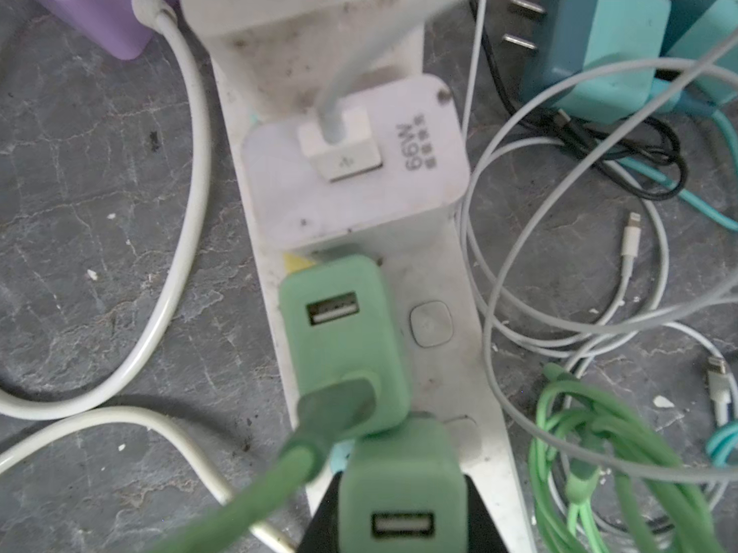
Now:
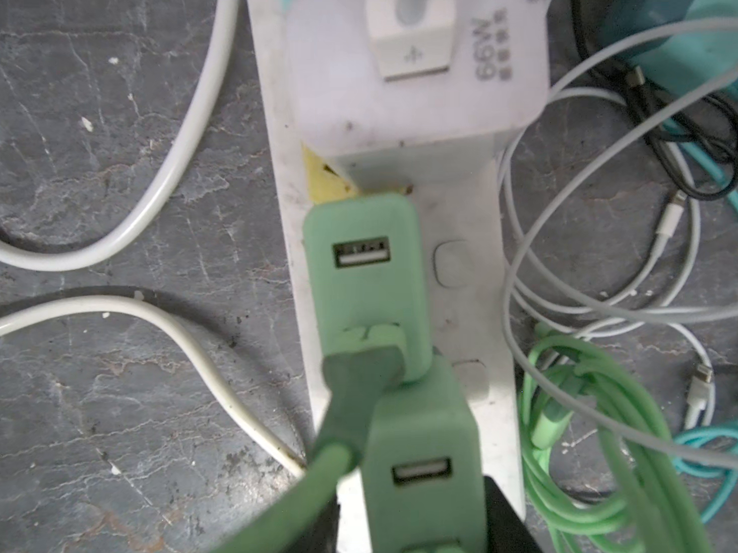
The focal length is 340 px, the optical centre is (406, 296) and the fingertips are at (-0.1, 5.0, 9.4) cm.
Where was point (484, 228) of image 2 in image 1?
[454, 287]
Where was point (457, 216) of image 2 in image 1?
[426, 279]
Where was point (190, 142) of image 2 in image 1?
[183, 267]
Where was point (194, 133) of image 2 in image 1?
[186, 258]
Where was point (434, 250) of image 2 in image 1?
[409, 313]
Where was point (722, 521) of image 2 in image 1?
out of view
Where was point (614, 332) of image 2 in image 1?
[614, 345]
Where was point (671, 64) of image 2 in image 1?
[587, 101]
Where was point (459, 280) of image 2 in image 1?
[437, 339]
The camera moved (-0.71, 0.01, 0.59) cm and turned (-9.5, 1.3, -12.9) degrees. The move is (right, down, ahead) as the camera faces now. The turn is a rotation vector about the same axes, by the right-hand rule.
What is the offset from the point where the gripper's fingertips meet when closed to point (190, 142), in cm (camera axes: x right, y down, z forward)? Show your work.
In image 1: (183, 267)
Lens distortion: small, but non-square pixels can throw off triangulation
Estimated depth ≈ 13.2 cm
Right of the camera ≈ -8.4 cm
Down from the camera ≈ -5.6 cm
Offset = (right, down, depth) - fingertips = (-8.4, -5.6, 13.2) - (-0.1, 5.0, 9.4) = (-8.3, -10.6, 3.8) cm
Between the fingers? no
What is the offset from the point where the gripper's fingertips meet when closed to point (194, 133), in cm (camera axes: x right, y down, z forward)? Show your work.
In image 1: (186, 258)
Lens distortion: small, but non-square pixels can throw off triangulation
Estimated depth ≈ 13.2 cm
Right of the camera ≈ -8.2 cm
Down from the camera ≈ -6.0 cm
Offset = (right, down, depth) - fingertips = (-8.2, -6.0, 13.2) - (-0.1, 5.0, 9.4) = (-8.1, -11.0, 3.8) cm
Between the fingers? no
